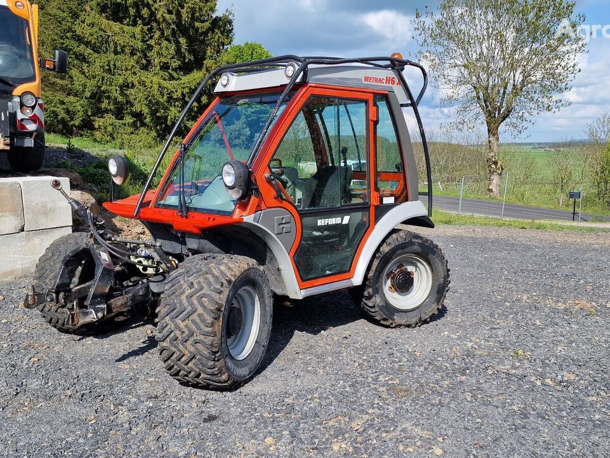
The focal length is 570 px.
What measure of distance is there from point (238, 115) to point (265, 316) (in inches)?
62.2

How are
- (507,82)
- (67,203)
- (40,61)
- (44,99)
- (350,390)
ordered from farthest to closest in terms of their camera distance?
(507,82) > (44,99) > (40,61) > (67,203) > (350,390)

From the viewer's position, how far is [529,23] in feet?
89.4

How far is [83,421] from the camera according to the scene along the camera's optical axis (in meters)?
3.30

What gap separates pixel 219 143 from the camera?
14.7ft

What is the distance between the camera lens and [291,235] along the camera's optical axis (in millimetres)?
4212

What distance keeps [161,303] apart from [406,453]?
1.70m

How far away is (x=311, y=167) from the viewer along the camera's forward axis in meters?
4.55

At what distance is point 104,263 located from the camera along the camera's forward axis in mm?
3838

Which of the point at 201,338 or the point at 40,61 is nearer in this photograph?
the point at 201,338

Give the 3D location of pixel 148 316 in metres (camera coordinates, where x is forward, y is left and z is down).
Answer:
(4.97, 1.35, 0.76)

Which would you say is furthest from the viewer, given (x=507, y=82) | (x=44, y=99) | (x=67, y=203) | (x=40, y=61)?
(x=507, y=82)

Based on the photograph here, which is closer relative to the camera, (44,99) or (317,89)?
(317,89)

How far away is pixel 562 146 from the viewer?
3605 cm

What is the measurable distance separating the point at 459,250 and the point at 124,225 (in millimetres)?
5265

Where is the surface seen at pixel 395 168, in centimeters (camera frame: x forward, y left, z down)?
(503, -80, -54)

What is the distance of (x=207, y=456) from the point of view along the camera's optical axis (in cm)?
300

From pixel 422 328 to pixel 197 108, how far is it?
49.3 feet

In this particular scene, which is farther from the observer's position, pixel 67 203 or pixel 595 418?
pixel 67 203

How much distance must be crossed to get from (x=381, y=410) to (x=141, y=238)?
5428 millimetres

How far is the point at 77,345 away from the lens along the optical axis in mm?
4425

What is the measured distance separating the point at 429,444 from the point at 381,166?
2.45 metres

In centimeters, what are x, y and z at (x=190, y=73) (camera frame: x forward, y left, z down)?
(1949, 389, -530)
